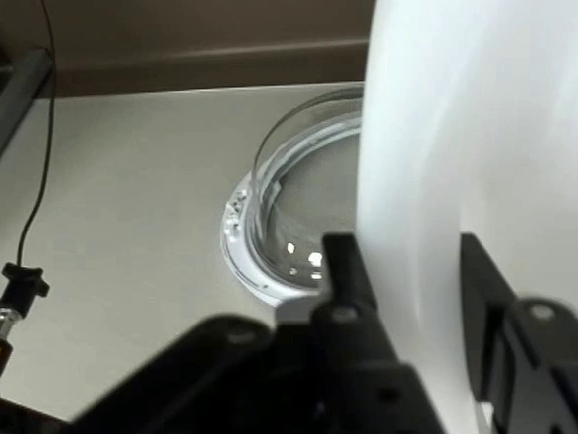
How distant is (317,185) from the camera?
4.713 ft

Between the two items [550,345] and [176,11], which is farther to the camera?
[176,11]

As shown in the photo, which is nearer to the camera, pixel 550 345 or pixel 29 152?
pixel 550 345

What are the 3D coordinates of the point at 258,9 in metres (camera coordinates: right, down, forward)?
(-0.075, -0.502, 1.751)

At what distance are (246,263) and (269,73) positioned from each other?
2.085 feet

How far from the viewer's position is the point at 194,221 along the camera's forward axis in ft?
4.93

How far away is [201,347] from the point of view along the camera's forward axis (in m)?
0.12

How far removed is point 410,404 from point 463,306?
2.41 inches

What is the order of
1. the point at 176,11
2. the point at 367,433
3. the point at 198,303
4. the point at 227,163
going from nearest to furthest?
the point at 367,433
the point at 198,303
the point at 227,163
the point at 176,11

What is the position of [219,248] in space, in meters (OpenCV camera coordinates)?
(-0.138, 0.062, 1.441)

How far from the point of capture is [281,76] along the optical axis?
1.77 meters

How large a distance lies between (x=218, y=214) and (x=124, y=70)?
2.130 feet

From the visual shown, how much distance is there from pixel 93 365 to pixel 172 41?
0.91 metres

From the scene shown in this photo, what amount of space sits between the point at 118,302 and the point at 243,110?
560 mm

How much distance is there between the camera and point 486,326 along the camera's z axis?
0.14 m

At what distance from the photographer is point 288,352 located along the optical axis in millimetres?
125

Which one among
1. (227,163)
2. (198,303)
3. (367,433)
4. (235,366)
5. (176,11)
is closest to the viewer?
(367,433)

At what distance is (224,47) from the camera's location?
1851 millimetres

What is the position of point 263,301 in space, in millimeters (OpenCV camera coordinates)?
(-48, 152, 1328)

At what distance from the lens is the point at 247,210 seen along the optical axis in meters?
1.40

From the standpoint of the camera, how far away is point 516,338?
0.12 meters

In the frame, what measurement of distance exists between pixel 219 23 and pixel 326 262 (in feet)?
5.66

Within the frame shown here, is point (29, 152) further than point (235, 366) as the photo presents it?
Yes
